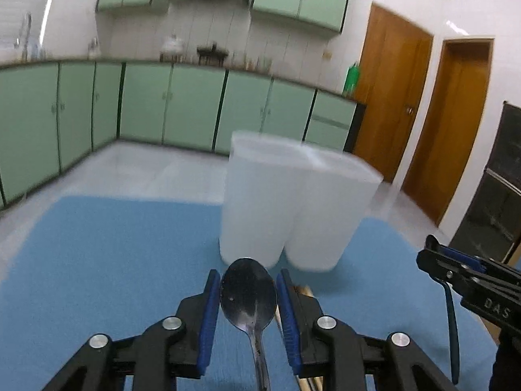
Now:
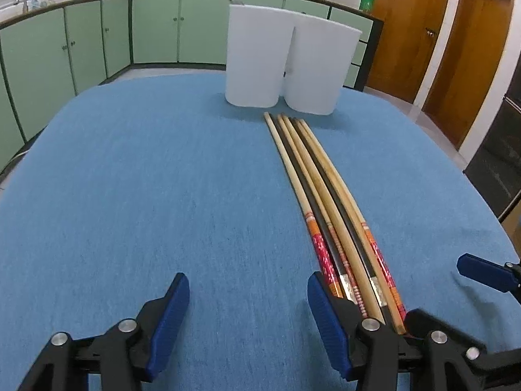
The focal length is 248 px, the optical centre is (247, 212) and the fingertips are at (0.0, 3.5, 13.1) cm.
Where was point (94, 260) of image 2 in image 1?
out of view
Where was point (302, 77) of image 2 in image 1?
[311, 235]
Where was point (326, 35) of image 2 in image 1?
[338, 190]
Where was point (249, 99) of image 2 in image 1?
[246, 253]
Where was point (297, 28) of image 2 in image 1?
[309, 183]
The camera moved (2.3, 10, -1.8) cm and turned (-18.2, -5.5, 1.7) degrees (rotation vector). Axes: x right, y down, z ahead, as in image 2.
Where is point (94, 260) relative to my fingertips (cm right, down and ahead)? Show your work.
In image 1: out of view, so can't triangulate
Depth by eye: about 12.9 cm
Right of the camera: about -9.4 cm
Down from the camera: about 2.9 cm
Offset = (right, down, depth) - fingertips = (-9.4, 2.9, 12.9) - (0.0, 3.5, 13.1) = (-9.4, -0.6, -0.2) cm
Would closing now pinch that exact spot? no
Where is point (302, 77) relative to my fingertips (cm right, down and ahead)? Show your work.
In image 1: (311, 235)
Lens distortion: too large to triangulate
Depth by eye: about 25.3 cm
Right of the camera: about 6.4 cm
Down from the camera: about -15.6 cm
Offset = (right, down, depth) - fingertips = (6.4, -15.6, 25.3) - (0.0, 3.5, 13.1) = (6.4, -19.1, 12.2) cm
Would closing now pinch that exact spot? no
